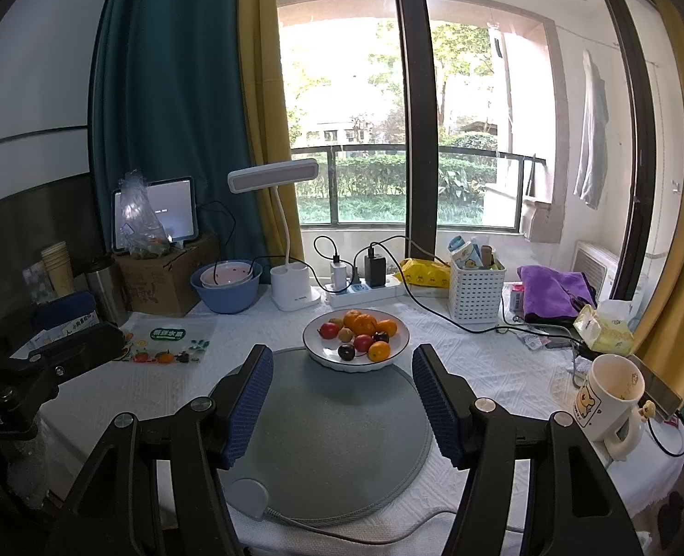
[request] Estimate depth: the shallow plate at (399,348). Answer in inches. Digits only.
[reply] 17.5
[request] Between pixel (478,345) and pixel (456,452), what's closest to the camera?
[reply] pixel (456,452)
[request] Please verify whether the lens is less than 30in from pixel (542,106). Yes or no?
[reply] no
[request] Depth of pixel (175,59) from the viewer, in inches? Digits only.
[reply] 18.4
